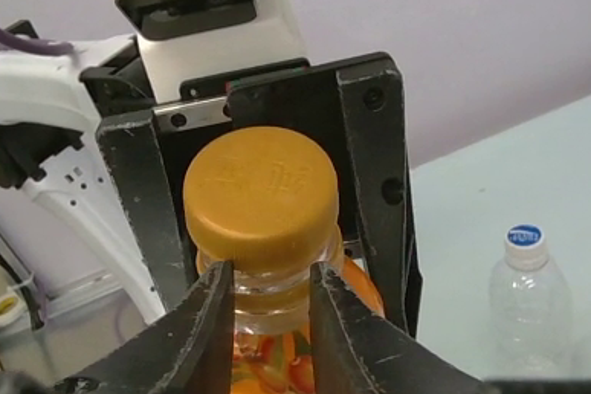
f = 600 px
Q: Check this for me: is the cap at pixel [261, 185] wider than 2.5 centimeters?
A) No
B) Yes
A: B
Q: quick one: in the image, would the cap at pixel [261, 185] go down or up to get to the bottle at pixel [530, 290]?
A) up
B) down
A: B
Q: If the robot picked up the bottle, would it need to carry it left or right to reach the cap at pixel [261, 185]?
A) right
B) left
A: B
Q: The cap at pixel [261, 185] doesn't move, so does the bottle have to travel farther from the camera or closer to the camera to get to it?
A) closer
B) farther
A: A
